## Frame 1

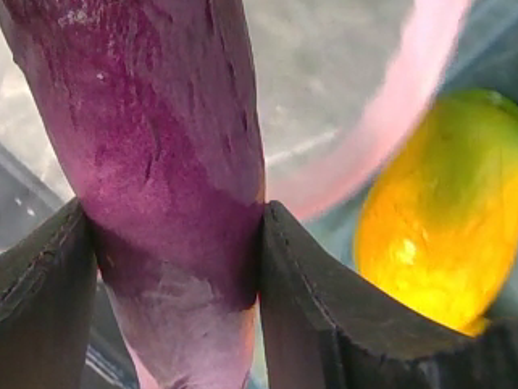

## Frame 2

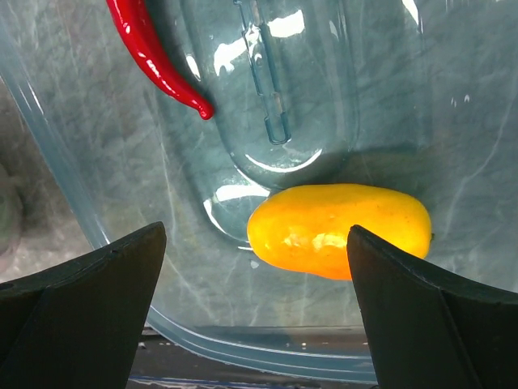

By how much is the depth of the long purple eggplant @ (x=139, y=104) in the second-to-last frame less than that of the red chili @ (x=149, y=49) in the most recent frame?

3.8 inches

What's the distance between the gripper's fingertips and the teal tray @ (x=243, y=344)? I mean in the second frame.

9.1 inches

